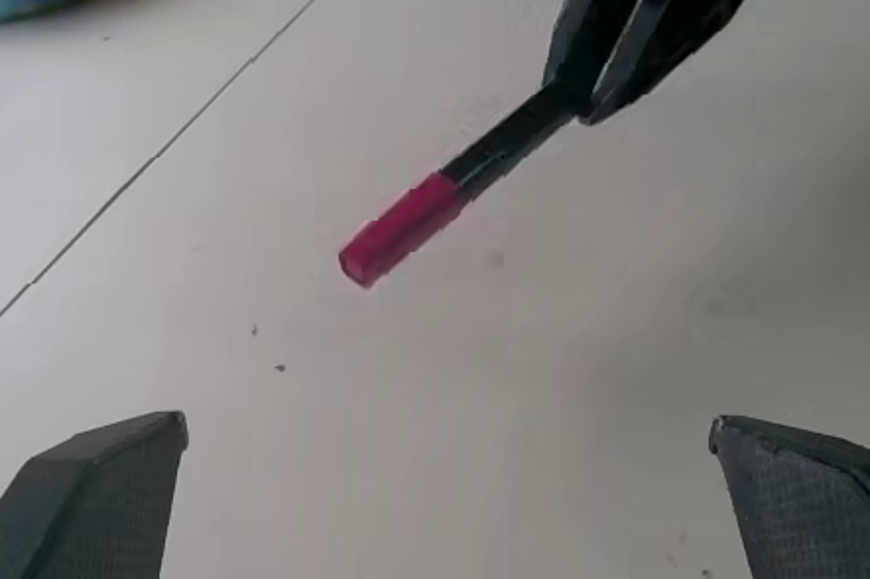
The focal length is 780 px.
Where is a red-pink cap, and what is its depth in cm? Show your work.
Location: (432, 205)
Endpoints: (346, 274), (455, 187)
Size in pixels = √((455 - 346)² + (274 - 187)²) = 139 px
True size ≈ 3.3 cm
Distance from the camera = focal length · true size / size in pixels = 780 · 3.3 / 139 = 18.5 cm
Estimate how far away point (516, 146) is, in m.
0.188
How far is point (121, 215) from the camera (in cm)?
29.3
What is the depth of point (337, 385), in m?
0.212
